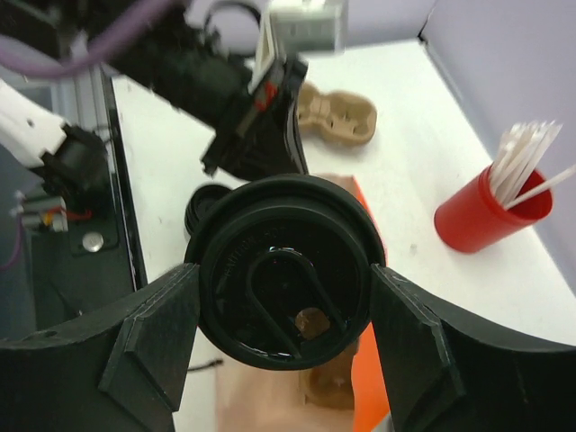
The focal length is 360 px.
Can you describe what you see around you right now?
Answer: A round black object is between my gripper's dark fingers, above a white tabletop. Behind it are an orange-sided container with brown items inside, a brown moulded piece, and a red cup of thin white sticks. Another robot arm with a black gripper reaches in from the upper left.
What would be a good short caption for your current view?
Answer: Robot gripper with a round black object over a white table
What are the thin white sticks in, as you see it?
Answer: The thin white sticks are in a red cup.
Can you tell how far the point at <563, 319> is from the camera? A rough figure will do.
Answer: The range from the camera to the point at <563, 319> is 61cm.
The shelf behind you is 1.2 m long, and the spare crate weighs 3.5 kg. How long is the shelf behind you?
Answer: The shelf behind me is 1.2 m long.
